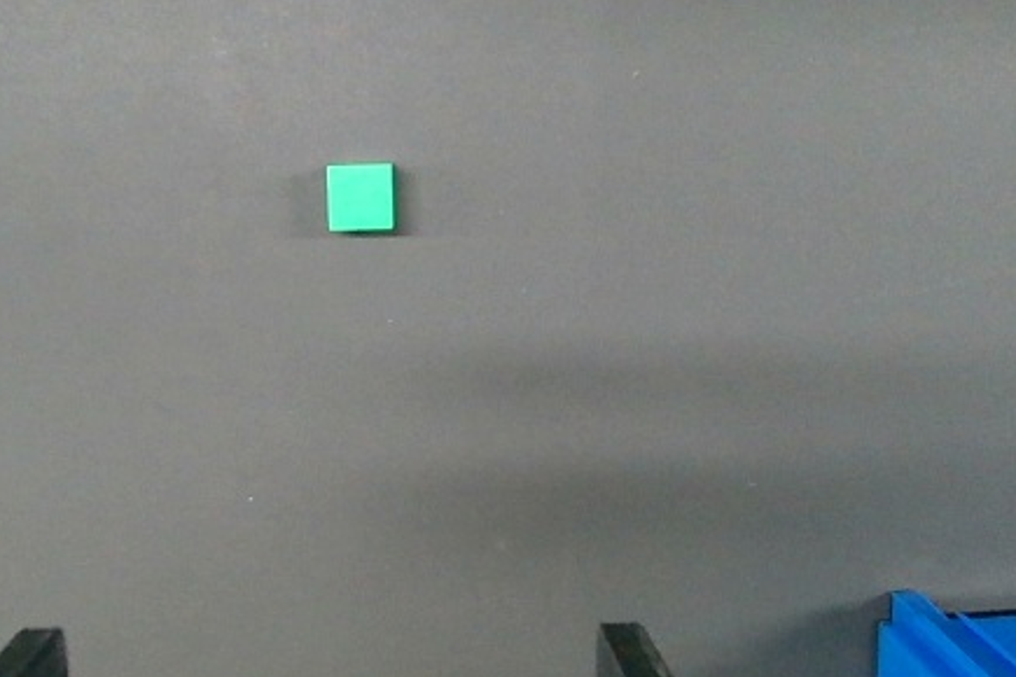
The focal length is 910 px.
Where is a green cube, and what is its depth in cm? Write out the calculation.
Pixel: (365, 194)
Opposite edges: (359, 164), (359, 232)
Apparent size = 232 - 164 = 68 px
True size ≈ 3.7 cm
Depth = focal length · true size / apparent size = 910 · 3.7 / 68 = 49.5 cm
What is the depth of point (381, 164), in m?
0.52
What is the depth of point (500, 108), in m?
0.51
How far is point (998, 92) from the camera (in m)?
0.50
